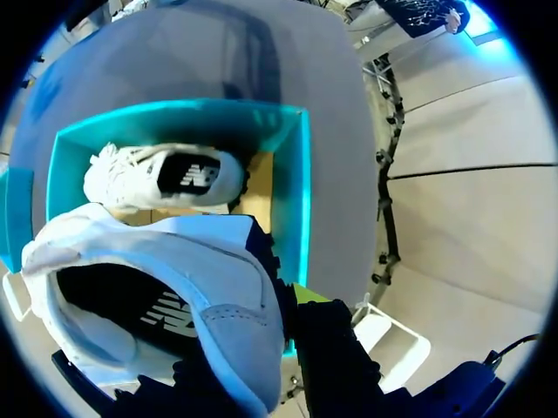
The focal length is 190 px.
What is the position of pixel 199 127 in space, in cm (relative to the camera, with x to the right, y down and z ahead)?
(-10.1, -11.1, 20.4)

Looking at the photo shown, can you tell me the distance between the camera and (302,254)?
18.1cm

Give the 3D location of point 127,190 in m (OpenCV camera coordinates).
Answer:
(-0.183, -0.028, 0.169)

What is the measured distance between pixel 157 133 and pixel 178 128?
0.128 ft

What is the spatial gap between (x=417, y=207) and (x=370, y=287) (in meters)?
0.769

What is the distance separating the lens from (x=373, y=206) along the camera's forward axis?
14.59 inches

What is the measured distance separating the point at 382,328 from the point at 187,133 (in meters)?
1.368

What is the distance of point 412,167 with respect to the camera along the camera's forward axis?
0.953 meters

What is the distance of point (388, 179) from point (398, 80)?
1.171m

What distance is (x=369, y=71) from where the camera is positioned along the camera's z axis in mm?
1262

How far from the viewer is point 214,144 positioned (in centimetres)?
26.7

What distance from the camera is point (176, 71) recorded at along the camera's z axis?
25.6cm

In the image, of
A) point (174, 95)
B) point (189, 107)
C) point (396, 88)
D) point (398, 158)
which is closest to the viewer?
point (189, 107)

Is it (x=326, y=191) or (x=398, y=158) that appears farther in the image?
(x=398, y=158)

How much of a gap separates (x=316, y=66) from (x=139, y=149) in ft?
1.351

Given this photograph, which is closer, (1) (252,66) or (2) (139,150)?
(2) (139,150)

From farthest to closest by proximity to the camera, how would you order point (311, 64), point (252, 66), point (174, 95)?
point (311, 64) → point (252, 66) → point (174, 95)

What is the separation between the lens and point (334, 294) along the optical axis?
13.88 inches

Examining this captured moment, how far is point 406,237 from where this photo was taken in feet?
3.620

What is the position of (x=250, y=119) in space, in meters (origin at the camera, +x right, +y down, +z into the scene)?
(-0.031, -0.108, 0.192)

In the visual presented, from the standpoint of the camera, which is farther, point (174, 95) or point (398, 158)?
point (398, 158)

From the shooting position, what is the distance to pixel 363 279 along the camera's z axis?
1.221 feet

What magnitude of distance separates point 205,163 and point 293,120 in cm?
13.3
